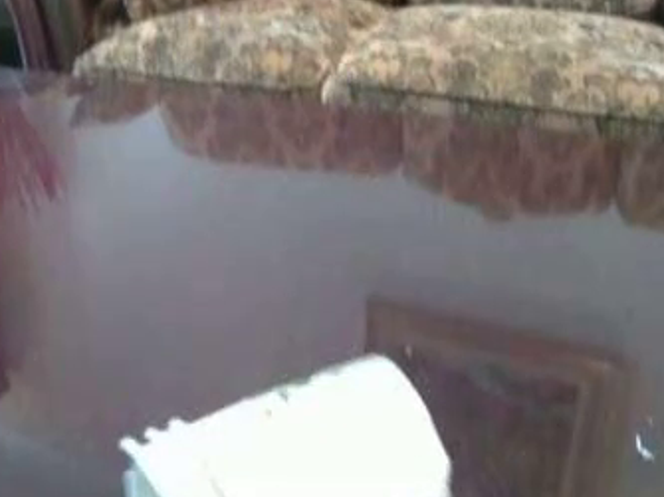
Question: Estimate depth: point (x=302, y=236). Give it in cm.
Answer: 48.2 cm.

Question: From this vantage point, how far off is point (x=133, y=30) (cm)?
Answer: 127.7 cm.

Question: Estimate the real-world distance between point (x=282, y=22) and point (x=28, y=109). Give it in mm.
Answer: 680 mm.

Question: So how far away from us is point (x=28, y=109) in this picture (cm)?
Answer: 70.6 cm.

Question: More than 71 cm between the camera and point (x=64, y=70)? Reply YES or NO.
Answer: YES.

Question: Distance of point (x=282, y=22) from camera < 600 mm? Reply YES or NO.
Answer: NO.

